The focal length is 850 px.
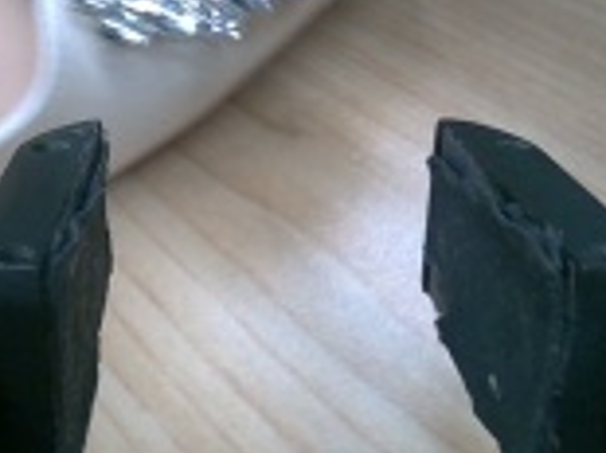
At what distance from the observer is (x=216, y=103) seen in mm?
176

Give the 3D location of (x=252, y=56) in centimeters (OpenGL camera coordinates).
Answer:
(-1.0, 3.3, -16.5)

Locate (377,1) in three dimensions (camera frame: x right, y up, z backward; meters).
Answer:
(0.016, 0.048, -0.180)

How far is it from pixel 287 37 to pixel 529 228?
0.339ft

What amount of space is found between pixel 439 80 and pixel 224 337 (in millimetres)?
65

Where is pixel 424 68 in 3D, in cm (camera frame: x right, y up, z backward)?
(2.4, 3.2, -17.2)

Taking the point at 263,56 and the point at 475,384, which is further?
the point at 263,56

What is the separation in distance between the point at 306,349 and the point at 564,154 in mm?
58

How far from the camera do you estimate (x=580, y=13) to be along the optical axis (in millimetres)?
171

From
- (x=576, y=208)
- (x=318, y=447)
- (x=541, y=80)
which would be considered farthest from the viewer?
(x=541, y=80)

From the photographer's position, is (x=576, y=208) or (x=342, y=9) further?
(x=342, y=9)

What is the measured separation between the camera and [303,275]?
15.8 cm

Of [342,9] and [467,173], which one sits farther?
[342,9]

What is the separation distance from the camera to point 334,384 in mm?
149

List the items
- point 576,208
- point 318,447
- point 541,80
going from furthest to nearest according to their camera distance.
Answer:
point 541,80
point 318,447
point 576,208

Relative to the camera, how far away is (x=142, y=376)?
155 mm

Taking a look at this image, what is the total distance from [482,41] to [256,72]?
46 mm

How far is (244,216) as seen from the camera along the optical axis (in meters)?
0.17

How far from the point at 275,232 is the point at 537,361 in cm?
8.8

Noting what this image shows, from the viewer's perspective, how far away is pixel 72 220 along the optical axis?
0.08 m

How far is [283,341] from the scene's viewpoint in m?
0.15

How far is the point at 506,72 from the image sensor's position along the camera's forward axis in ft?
0.55

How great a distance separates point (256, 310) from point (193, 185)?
3.0 cm
